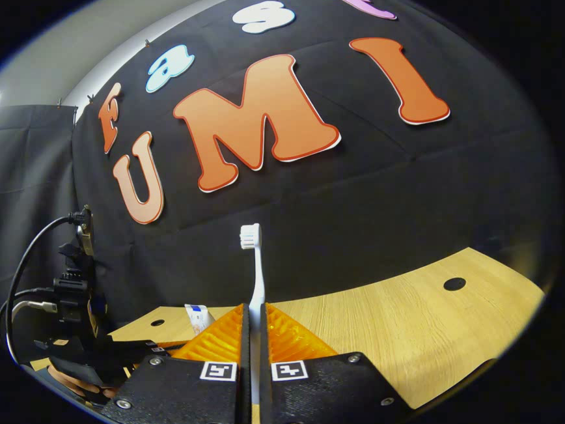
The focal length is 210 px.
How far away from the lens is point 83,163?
2.242 ft

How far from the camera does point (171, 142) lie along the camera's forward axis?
1.661ft

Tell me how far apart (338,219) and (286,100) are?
31.6cm

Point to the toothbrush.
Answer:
[259,282]

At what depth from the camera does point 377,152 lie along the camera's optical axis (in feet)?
1.26

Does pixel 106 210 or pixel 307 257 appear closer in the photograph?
pixel 307 257

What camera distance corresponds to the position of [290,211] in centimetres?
46.4

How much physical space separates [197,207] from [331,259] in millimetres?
378

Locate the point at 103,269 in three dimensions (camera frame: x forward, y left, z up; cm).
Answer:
(69.0, 85.0, -32.3)

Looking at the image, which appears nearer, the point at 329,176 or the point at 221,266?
the point at 329,176

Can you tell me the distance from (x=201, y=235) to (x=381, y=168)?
1.619 feet

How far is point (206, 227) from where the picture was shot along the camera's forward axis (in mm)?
537

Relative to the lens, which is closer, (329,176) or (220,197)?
(329,176)

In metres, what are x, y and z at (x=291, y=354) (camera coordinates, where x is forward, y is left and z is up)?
(0.072, -0.007, -0.071)

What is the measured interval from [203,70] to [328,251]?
25.32 inches

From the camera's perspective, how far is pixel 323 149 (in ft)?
1.34

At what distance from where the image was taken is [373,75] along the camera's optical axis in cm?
33.2

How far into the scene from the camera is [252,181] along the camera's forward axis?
47.0 centimetres
